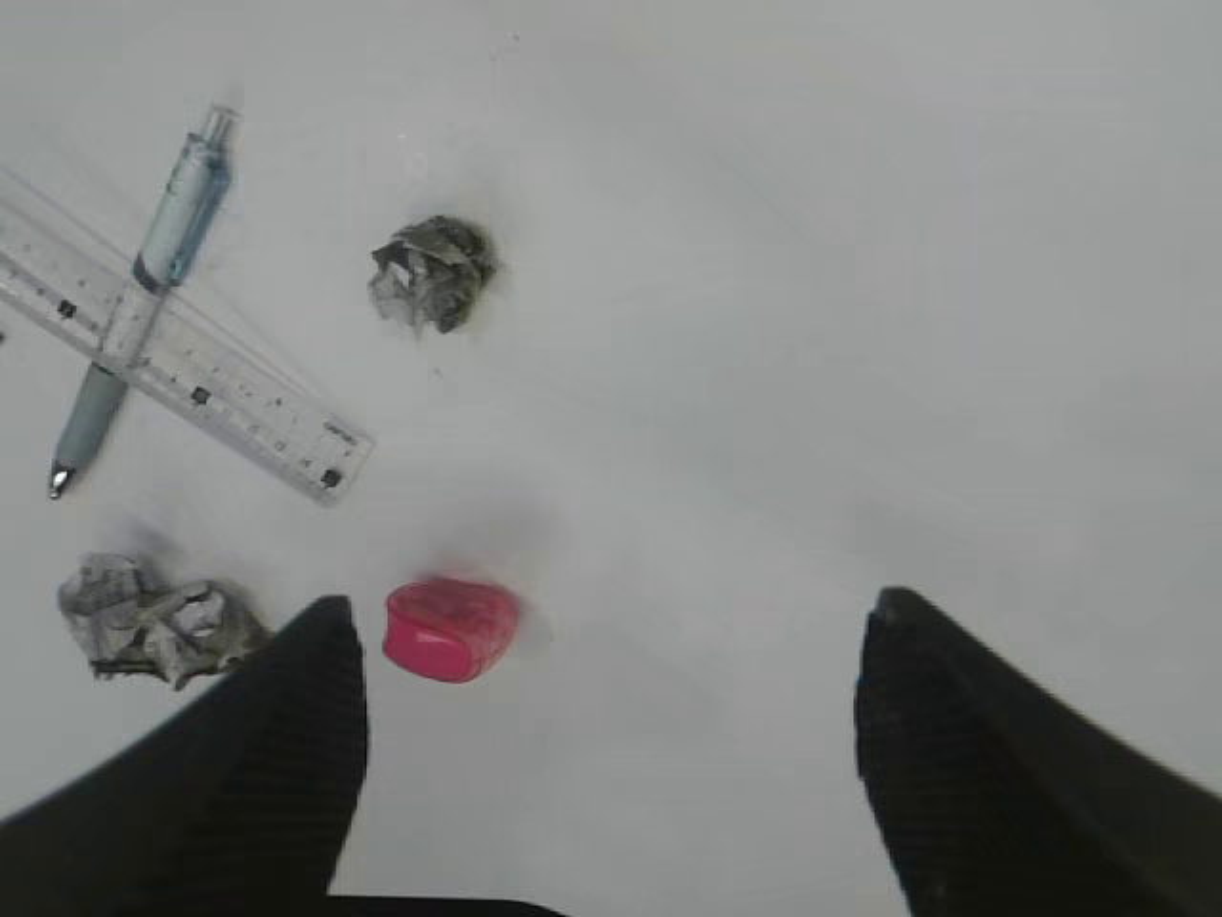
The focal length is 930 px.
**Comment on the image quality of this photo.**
The photo looks somewhat soft and smeared, with fine details lost.

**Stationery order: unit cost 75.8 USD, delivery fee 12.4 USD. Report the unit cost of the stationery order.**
The unit cost is 75.8 USD.

**What's the camera depth reading for the ruler seen at (230, 390)? A rough figure will do.**
0.32 m

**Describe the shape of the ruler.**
The ruler is a long, straight, flat strip.

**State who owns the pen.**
Can't tell from the photo.

